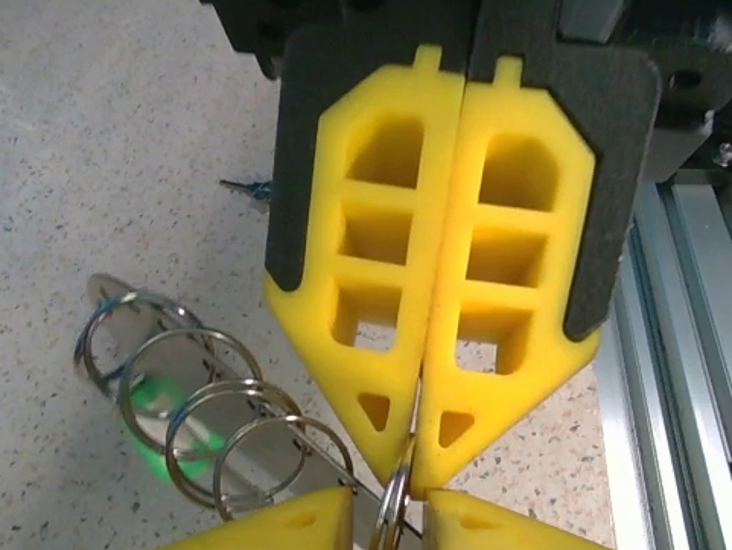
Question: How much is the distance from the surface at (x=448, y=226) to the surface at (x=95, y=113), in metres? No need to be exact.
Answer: Roughly 0.40 m

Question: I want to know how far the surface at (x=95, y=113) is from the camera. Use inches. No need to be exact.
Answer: Roughly 16 in

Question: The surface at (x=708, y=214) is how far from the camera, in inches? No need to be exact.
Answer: Roughly 12 in

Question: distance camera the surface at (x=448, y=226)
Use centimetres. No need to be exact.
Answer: Roughly 9 cm

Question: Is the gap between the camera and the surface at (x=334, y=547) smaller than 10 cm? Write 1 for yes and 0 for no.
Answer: 1

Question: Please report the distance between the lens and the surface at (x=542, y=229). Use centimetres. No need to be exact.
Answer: Roughly 8 cm

